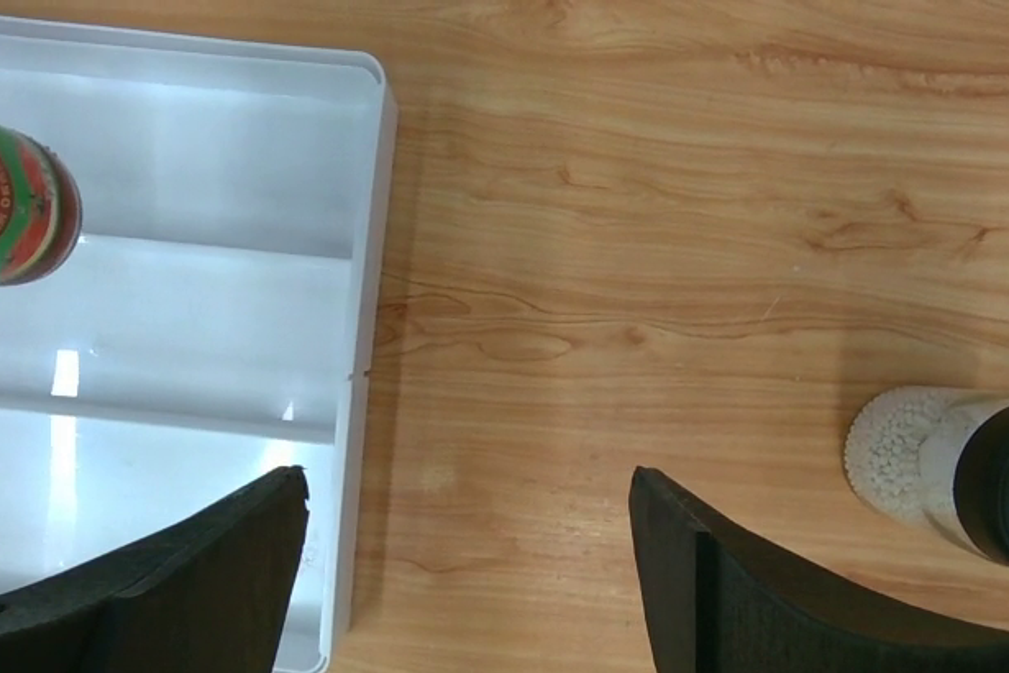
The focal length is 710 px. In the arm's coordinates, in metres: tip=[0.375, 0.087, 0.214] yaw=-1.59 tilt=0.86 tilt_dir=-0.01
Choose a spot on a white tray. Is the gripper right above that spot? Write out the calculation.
White tray: at (38, 414)
Where the gripper would land: (490, 427)
Gap right in the picture ≈ -0.222 m
Gap up in the picture ≈ 0.006 m
Picture right, in the arm's axes = (cos(yaw), sin(yaw)) = (cos(-1.59), sin(-1.59)) = (-0.019, -1.000)
Picture up, in the arm's axes = (-sin(yaw), cos(yaw)) = (1.000, -0.019)
Move = gap right * picture right + gap up * picture up = -0.222 * (-0.019, -1.000) + 0.006 * (1.000, -0.019) = (0.010, 0.222) m
Target = tip + move = (0.375, 0.087) + (0.010, 0.222) = (0.385, 0.309) m
Distance to move = sqrt(0.010^2 + 0.222^2) = 0.222 m
Lined up (within 0.02 m)? 0.222 >= 0.02, so no
